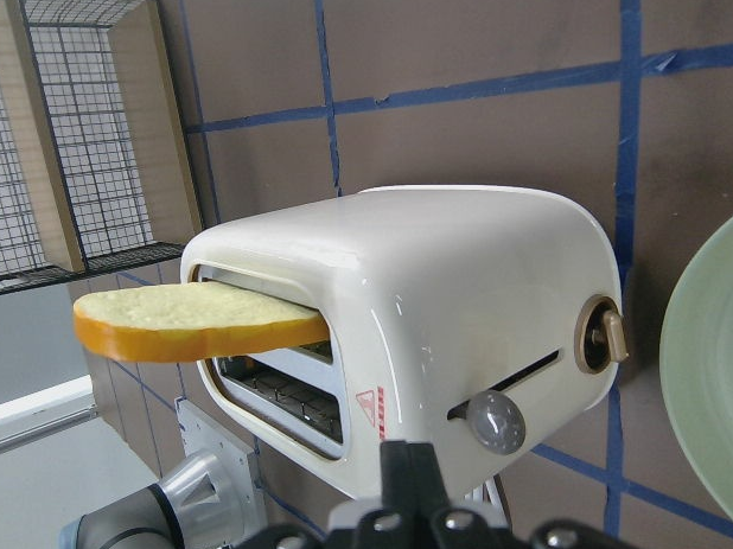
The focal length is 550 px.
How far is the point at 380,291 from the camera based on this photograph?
215 millimetres

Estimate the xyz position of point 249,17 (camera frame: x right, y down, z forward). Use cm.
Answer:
(-10.8, -23.9, 50.8)

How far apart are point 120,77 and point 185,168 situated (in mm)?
186

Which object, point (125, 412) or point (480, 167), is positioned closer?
point (480, 167)

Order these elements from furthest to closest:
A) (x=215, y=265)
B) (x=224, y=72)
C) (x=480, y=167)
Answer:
1. (x=224, y=72)
2. (x=480, y=167)
3. (x=215, y=265)

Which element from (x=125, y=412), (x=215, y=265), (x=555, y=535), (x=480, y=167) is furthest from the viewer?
(x=125, y=412)

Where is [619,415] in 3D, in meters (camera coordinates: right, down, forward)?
(0.149, 0.083, 0.322)

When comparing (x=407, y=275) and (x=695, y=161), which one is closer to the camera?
(x=407, y=275)

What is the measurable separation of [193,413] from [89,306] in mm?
668

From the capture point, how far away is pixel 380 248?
0.230m

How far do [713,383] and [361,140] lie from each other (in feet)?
0.955

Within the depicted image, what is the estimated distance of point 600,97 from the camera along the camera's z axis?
28.5 centimetres

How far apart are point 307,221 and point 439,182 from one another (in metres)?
0.122

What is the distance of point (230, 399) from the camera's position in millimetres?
349

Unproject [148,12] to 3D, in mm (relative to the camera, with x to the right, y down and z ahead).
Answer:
(-249, -300, 626)

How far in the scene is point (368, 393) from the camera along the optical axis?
225 millimetres

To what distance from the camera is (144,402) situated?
3.815 ft

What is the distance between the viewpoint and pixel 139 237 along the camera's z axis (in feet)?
2.658

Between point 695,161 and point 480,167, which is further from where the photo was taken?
point 480,167

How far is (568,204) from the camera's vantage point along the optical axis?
0.294 m

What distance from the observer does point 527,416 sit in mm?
246

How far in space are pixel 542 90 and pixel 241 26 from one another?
0.333m

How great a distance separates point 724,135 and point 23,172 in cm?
72.1
